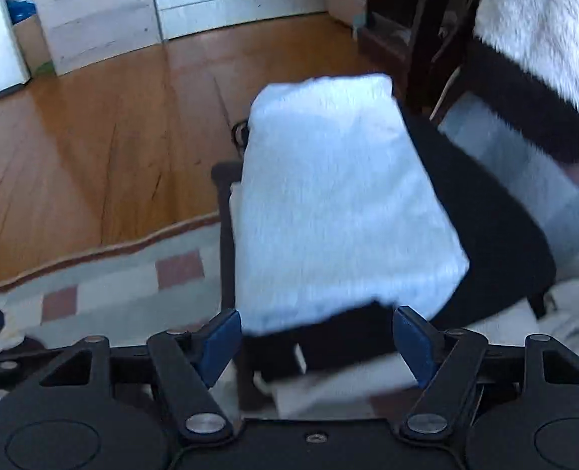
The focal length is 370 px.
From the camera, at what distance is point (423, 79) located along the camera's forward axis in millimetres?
579

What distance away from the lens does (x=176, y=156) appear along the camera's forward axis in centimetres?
71.3

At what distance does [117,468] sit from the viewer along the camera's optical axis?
43 mm

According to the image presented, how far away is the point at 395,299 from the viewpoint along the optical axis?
0.725 ft

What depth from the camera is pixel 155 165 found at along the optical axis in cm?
69.7

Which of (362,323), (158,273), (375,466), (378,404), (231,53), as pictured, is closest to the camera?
(375,466)

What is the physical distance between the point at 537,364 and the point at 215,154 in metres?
0.696

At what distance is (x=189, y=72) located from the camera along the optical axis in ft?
3.311

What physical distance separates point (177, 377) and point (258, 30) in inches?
55.55

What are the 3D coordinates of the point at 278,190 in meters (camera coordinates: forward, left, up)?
(0.285, 0.009, 0.034)

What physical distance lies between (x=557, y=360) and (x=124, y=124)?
0.946 meters

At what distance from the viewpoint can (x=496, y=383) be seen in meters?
0.073

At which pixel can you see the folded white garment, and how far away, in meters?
(342, 204), 0.266 meters

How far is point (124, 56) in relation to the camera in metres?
1.211

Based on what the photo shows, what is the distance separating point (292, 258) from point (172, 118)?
0.705 m

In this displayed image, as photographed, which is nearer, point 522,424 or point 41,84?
point 522,424

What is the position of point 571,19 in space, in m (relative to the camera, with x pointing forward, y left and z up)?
(0.161, -0.188, 0.146)

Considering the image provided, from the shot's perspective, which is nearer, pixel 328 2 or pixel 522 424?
pixel 522 424
